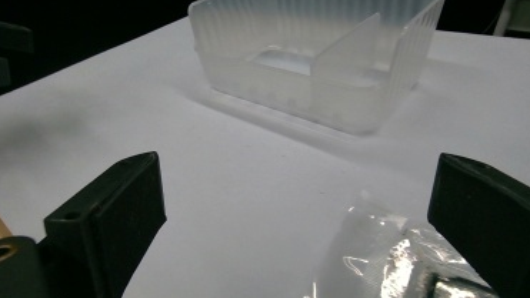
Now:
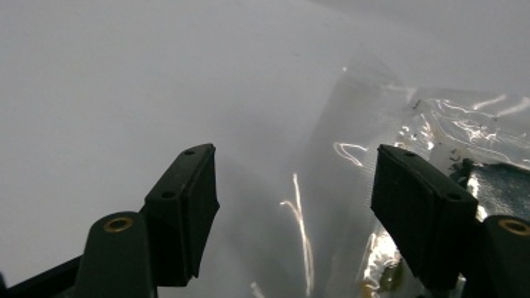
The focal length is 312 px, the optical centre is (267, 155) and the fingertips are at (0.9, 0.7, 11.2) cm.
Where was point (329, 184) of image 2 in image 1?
[338, 287]
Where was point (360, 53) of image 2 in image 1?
[365, 192]
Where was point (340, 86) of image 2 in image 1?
[349, 215]
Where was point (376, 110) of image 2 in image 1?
[375, 234]
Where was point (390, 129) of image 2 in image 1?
[385, 248]
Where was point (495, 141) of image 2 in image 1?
[459, 261]
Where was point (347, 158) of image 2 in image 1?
[352, 269]
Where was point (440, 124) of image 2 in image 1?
[421, 247]
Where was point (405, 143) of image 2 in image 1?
[394, 259]
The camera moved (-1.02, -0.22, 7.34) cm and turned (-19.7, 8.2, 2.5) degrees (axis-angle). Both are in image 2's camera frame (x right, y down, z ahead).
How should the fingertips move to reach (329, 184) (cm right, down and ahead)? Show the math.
Match in image 1: (338, 287)
Lens distortion: small
Corrected for the turn = (338, 287) rotated by (19.7, -8.2, -2.5) degrees = (291, 169)
Disparity in x = 291 - 329 = -38 px
Pixels from centre = 291 - 267 = 24 px
Depth = (focal length * move right - pixels from centre * move ahead) / disparity = (312 * (-1.02) - 24 * 7.34) / (-38) = (-318.24 - 176.16) / (-38) = -494.4 / (-38) = 13.0 cm
Right of the camera = (x - centre x) * depth / focal length = (329 - 267) * 13.0 / 312 = 2.6 cm
Down from the camera = (y - centre y) * depth / focal length = (184 - 155) * 13.0 / 312 = 1.2 cm
From the fingertips = (right, down, depth) - fingertips = (2.6, 1.2, 13.0) - (0.9, 0.7, 11.2) = (1.7, 0.5, 1.8) cm
Between the fingers? maybe
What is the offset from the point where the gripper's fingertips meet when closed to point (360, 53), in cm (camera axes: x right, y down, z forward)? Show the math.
Match in image 1: (365, 192)
Lens distortion: small
Corrected for the turn = (365, 192) rotated by (19.7, -8.2, -2.5) degrees = (318, 80)
Disparity in x = 318 - 360 = -42 px
Pixels from centre = 318 - 267 = 51 px
Depth = (focal length * move right - pixels from centre * move ahead) / disparity = (312 * (-1.02) - 51 * 7.34) / (-42) = (-318.24 - 374.34) / (-42) = -692.58 / (-42) = 16.5 cm
Right of the camera = (x - centre x) * depth / focal length = (360 - 267) * 16.5 / 312 = 4.9 cm
Down from the camera = (y - centre y) * depth / focal length = (53 - 155) * 16.5 / 312 = -5.4 cm
From the fingertips = (right, down, depth) - fingertips = (4.9, -5.4, 16.5) - (0.9, 0.7, 11.2) = (4.0, -6.1, 5.3) cm
Between the fingers? no
